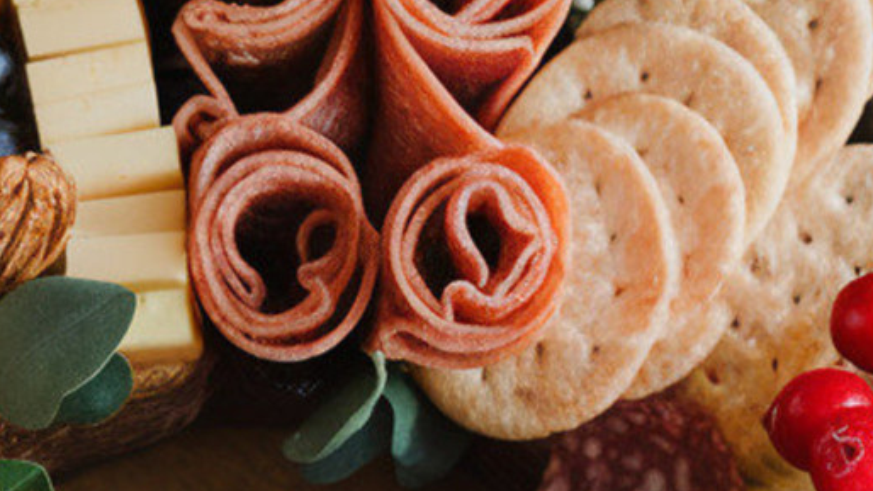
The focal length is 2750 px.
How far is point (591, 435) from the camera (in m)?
0.494
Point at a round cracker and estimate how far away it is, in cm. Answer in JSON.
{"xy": [822, 259], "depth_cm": 48.5}
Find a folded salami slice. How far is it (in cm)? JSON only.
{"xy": [279, 238], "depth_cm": 50.0}
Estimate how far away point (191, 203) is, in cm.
48.6
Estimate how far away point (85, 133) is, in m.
0.489
